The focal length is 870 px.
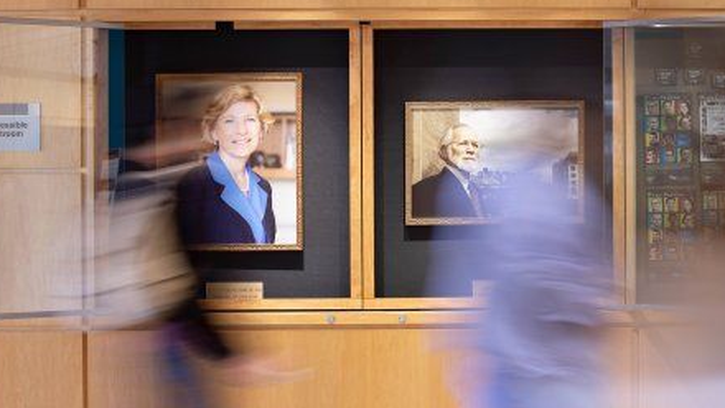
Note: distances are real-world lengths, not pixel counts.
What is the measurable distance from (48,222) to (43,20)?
0.99 metres

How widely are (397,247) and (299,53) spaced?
3.73ft

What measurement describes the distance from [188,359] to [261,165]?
1.49 m

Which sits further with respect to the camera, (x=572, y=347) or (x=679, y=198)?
(x=679, y=198)

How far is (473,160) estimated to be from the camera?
4.54 meters

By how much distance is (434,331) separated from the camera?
4.37 metres

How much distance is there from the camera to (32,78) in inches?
166

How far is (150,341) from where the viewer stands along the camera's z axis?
3170mm

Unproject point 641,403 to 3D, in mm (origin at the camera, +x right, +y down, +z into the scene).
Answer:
(1402, 1008, 4459)

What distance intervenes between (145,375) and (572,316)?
2.42 m

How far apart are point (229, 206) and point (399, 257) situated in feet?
3.04

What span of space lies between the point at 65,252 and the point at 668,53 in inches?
121

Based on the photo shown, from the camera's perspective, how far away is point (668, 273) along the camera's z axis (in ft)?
14.4

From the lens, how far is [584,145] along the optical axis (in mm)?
4584

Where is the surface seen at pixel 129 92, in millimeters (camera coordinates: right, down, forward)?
(-1203, -574, 4442)

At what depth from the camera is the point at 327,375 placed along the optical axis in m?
4.36

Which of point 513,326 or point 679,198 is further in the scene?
point 679,198

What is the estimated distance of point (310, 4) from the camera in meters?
4.32

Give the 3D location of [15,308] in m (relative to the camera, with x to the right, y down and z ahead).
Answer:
(-1.71, 0.52, 4.20)

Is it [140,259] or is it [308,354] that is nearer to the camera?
[140,259]

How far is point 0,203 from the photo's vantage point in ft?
13.7
